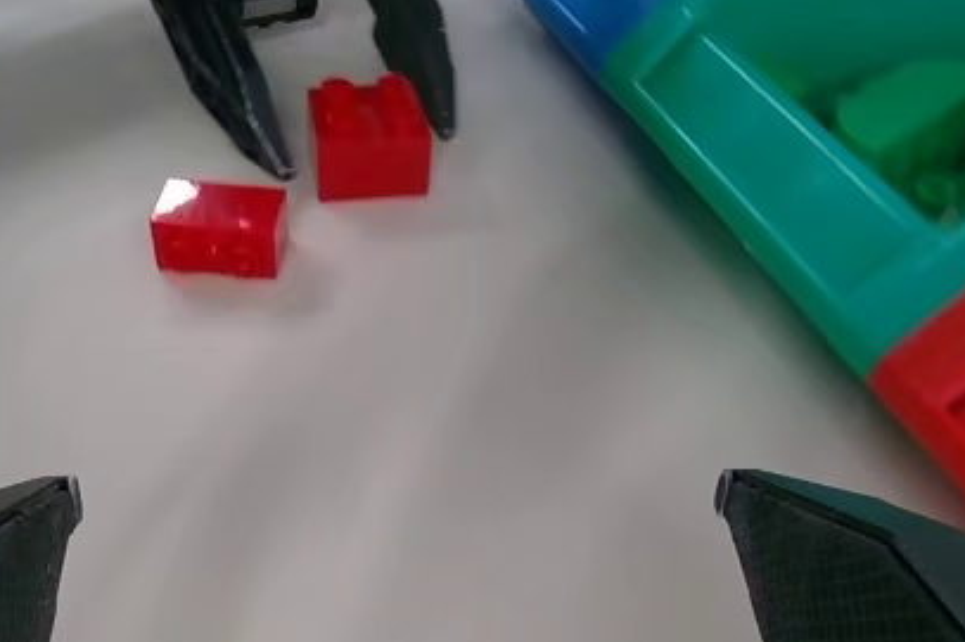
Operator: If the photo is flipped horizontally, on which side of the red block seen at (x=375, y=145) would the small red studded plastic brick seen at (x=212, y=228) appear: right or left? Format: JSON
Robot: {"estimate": "right"}
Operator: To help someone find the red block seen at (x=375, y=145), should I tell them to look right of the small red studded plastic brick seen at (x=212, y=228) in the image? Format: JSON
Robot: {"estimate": "yes"}
